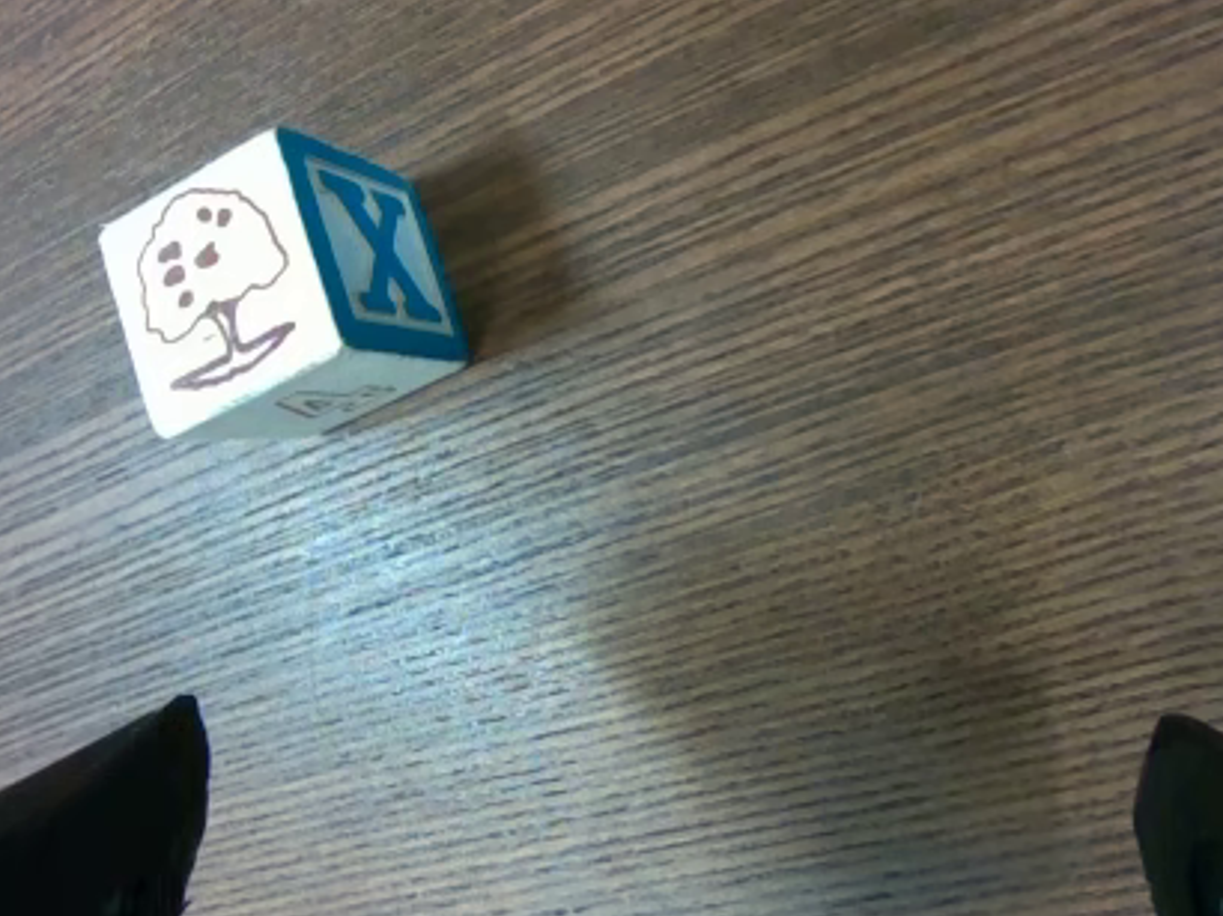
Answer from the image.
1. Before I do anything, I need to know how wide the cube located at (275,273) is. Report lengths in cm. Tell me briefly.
Somewhere near 4.2 centimetres.
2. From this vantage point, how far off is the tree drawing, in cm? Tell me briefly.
Roughly 11.8 centimetres from the viewpoint.
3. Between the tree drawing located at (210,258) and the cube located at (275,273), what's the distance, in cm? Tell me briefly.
Around 1.0 centimetres, point to point.
